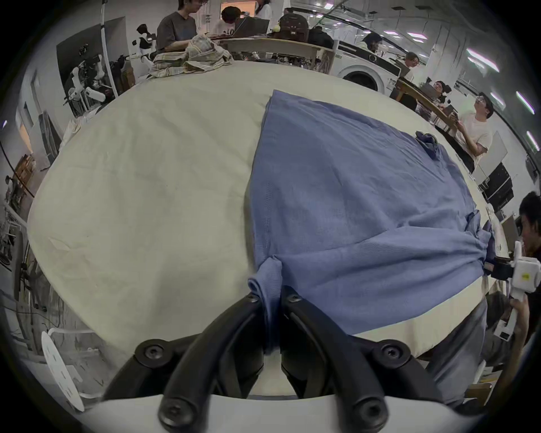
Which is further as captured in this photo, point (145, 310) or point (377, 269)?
point (377, 269)

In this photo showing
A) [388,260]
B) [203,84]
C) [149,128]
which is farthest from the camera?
[203,84]

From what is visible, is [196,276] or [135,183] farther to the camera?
[135,183]

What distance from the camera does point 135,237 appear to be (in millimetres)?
123

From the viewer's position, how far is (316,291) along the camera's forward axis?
0.12 m

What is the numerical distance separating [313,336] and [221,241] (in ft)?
0.34

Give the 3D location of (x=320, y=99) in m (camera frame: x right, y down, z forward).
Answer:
(0.116, -0.275, 0.297)

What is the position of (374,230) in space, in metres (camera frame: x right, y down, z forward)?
(0.106, 0.014, 0.142)

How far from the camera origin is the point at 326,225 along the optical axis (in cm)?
14.1

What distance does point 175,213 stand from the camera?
0.13m

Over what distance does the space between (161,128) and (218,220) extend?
0.644ft

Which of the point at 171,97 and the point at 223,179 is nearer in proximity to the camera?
the point at 223,179

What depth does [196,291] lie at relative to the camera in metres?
0.12

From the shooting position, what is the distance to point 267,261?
120 millimetres

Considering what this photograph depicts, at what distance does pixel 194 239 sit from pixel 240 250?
41mm

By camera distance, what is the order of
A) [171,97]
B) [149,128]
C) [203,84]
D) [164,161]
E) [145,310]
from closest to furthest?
[145,310] < [164,161] < [149,128] < [171,97] < [203,84]

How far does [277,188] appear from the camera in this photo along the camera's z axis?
15.3cm

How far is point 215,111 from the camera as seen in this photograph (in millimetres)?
215

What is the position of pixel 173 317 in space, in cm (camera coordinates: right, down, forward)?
(-8.4, 8.7, 10.5)

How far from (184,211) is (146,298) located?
9.2 centimetres

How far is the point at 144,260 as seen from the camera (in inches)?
4.63

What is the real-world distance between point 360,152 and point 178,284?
27.4cm

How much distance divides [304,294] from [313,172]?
12.8 cm
